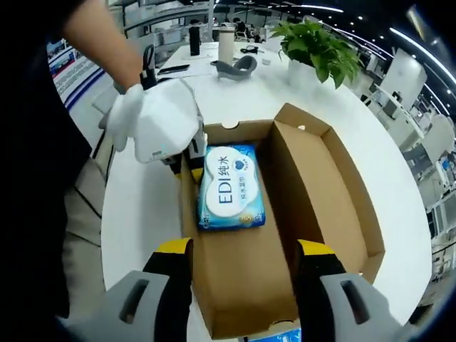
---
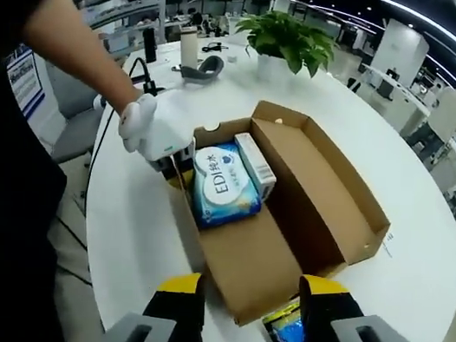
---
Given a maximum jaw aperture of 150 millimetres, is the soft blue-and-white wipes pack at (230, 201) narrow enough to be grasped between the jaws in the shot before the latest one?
yes

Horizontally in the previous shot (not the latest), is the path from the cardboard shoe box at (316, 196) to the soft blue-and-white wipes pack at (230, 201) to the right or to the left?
left

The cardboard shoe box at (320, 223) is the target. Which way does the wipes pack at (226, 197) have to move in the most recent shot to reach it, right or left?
right

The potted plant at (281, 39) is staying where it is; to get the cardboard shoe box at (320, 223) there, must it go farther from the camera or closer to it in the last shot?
farther

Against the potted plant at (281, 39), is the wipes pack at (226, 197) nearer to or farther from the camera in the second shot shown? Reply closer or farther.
closer

